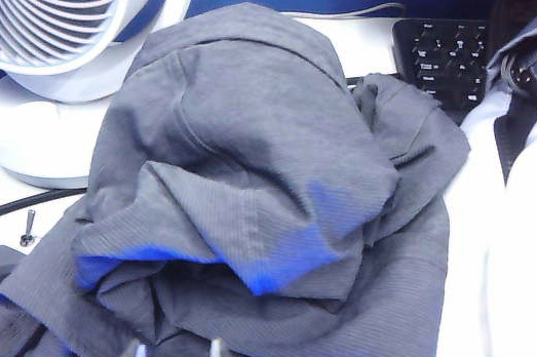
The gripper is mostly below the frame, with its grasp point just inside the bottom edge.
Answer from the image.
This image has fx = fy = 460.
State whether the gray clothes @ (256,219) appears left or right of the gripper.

right

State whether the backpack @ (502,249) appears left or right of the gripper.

right

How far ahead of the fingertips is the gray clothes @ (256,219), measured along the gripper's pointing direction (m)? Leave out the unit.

0.094

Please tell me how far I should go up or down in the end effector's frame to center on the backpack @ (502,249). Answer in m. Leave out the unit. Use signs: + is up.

-0.058

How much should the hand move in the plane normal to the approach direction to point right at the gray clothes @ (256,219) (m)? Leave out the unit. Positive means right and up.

[0.022, -0.037]

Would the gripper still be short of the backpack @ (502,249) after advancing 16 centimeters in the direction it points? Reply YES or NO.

NO

